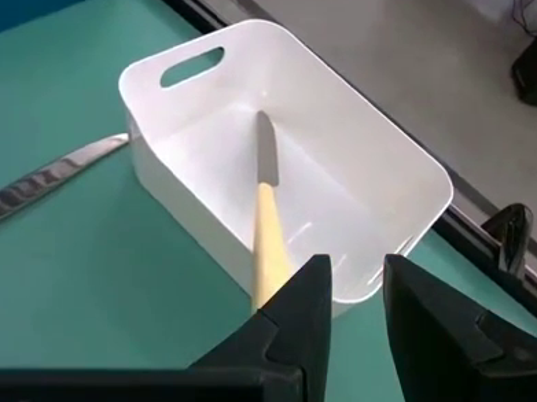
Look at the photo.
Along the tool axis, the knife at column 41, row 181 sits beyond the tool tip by 17.9 cm.
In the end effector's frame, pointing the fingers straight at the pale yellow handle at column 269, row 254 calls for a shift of 3.9 cm to the left and 5.3 cm down.
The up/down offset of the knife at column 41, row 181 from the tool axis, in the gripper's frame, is 3.1 cm down.
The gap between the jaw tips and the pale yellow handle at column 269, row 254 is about 13.7 cm.
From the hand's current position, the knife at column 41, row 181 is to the left.
